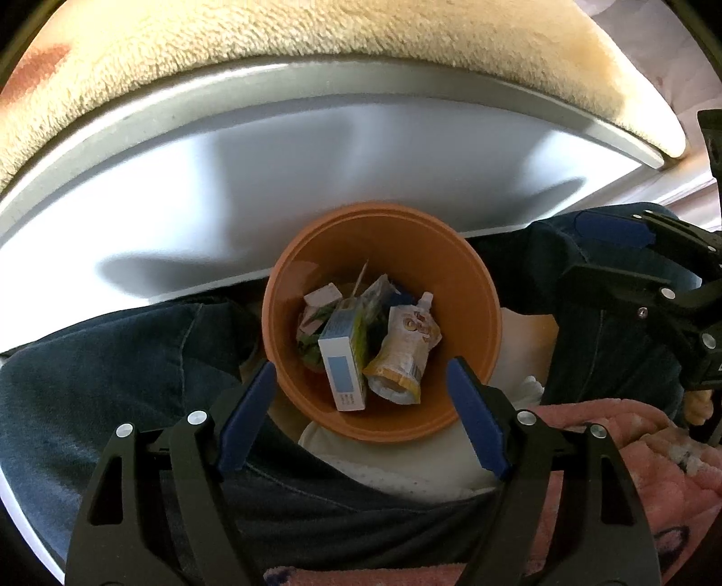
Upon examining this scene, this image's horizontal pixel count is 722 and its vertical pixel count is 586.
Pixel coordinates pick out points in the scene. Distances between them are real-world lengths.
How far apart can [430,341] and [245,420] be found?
29.0 cm

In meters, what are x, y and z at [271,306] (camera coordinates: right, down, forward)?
(-0.082, 0.012, 0.239)

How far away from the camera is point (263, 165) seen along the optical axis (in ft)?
0.584

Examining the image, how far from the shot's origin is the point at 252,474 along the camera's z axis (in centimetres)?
13.3

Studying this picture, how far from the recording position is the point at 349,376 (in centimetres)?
26.2

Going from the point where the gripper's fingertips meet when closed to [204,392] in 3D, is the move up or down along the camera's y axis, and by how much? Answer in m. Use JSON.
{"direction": "down", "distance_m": 0.040}

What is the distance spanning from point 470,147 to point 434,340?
0.238 m

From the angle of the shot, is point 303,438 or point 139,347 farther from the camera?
point 303,438

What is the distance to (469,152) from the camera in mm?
219

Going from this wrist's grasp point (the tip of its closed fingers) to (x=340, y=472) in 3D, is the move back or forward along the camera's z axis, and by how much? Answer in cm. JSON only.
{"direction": "forward", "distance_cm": 7.4}

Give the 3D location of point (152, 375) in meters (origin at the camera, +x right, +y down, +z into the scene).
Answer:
(-0.157, 0.062, 0.156)

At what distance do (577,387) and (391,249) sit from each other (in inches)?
10.81

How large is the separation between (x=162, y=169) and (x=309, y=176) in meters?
0.118

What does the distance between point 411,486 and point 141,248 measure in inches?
13.86

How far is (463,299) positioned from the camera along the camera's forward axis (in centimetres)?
32.6

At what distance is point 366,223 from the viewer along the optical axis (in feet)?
0.959

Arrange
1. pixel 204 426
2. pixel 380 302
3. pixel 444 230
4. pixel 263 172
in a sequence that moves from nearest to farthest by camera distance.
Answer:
pixel 204 426
pixel 263 172
pixel 444 230
pixel 380 302

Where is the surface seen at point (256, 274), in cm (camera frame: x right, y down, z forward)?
(-16.1, -2.7, 39.5)

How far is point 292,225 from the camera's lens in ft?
0.952

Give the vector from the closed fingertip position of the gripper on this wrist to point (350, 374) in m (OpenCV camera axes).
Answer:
(-0.012, 0.044, 0.131)

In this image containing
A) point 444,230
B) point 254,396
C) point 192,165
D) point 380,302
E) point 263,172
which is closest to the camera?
point 254,396

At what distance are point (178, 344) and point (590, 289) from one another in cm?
29.1

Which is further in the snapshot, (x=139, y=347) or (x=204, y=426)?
(x=139, y=347)

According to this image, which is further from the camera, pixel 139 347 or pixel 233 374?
pixel 233 374

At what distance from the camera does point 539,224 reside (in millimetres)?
312

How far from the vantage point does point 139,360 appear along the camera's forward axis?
6.12 inches

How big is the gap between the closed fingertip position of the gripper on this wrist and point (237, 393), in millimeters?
63
